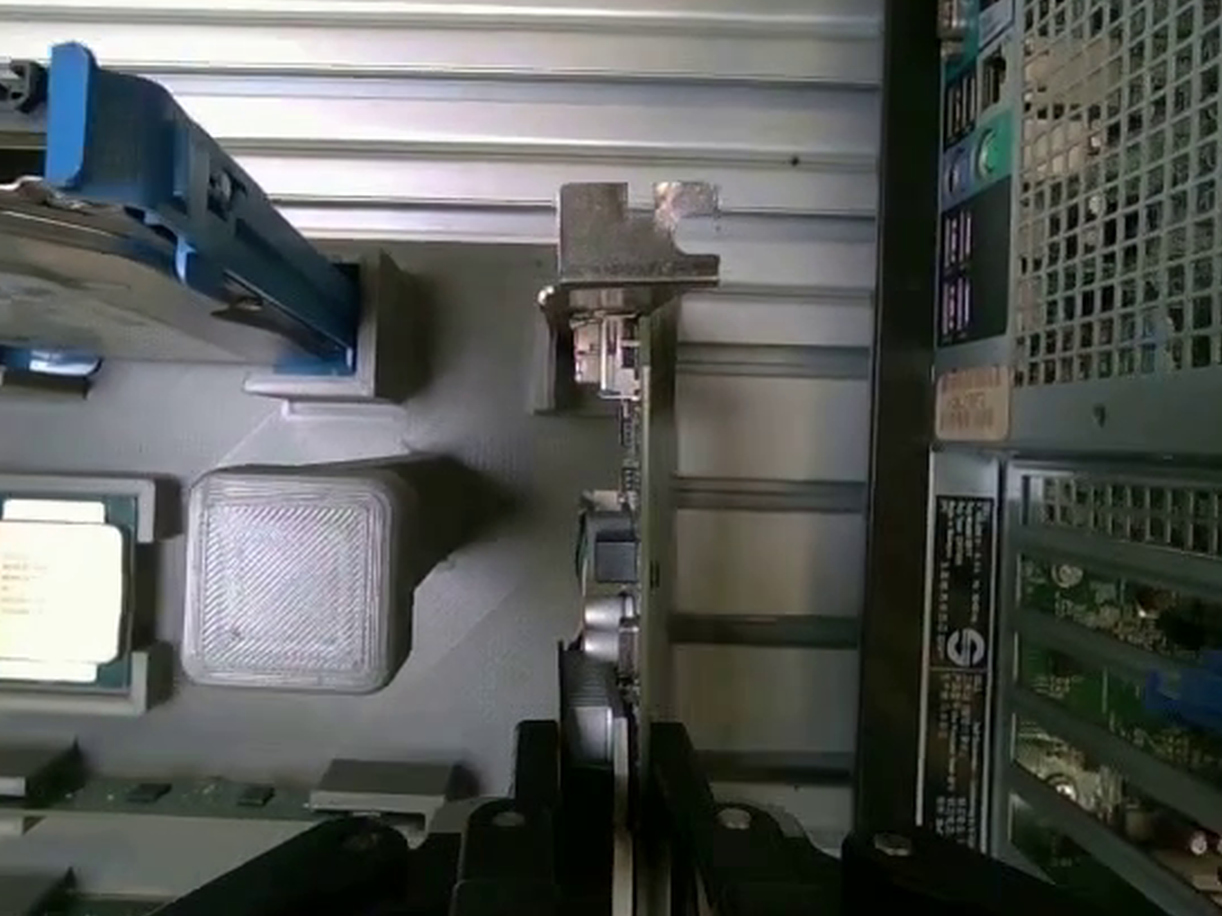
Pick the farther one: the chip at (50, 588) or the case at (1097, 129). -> chip
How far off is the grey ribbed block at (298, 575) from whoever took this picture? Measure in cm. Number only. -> 11.3
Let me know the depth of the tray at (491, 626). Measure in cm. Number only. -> 25.2
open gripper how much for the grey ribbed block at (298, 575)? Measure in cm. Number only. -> 2.9
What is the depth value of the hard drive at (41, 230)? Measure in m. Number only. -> 0.115
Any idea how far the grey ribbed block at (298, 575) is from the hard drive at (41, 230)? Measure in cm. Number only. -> 5.6
